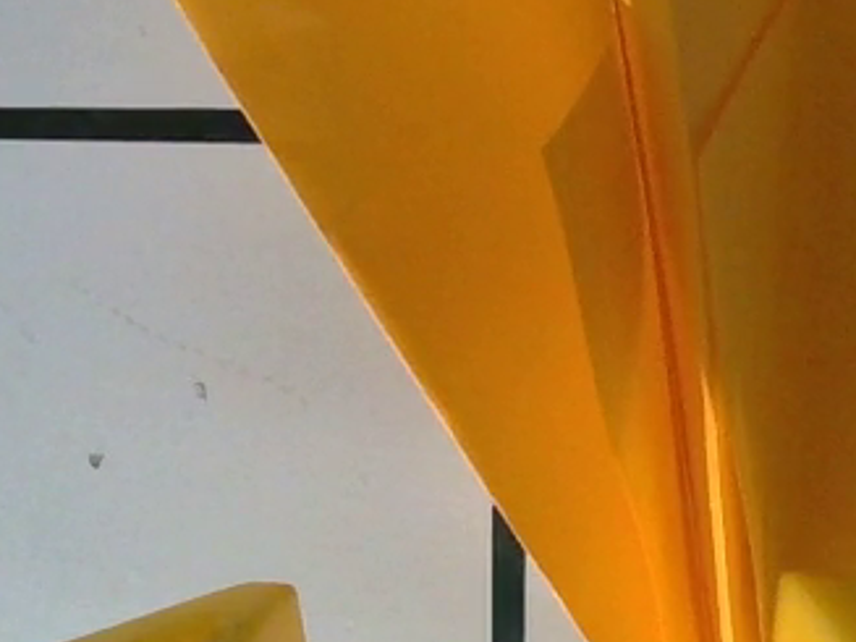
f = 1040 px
Guess how far the paper plane at (433, 35) is from the lens. Answer in inches.
3.9 inches
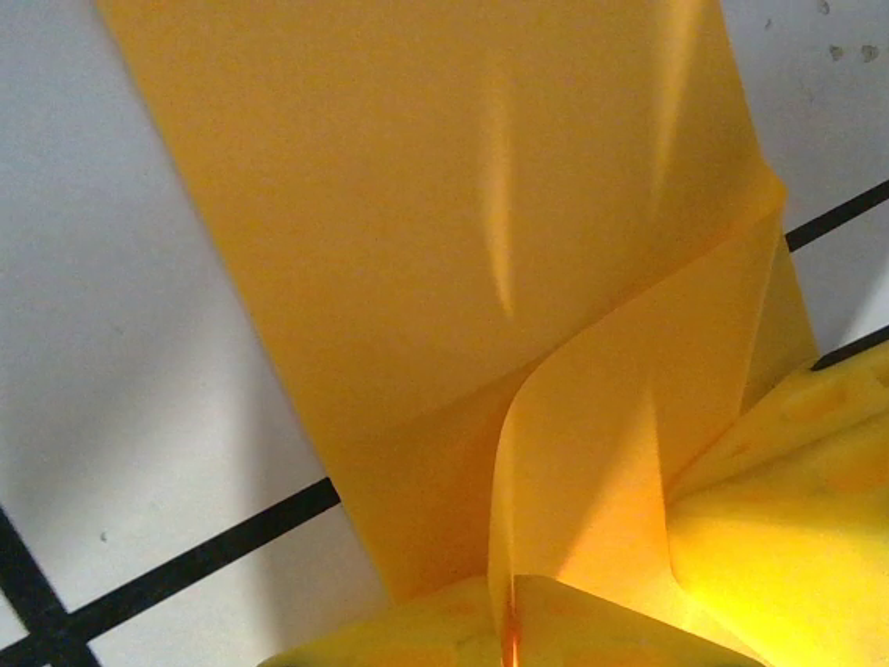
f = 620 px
Guess how far the paper at (468, 237) is from the lens. Answer in inches.
3.5 inches
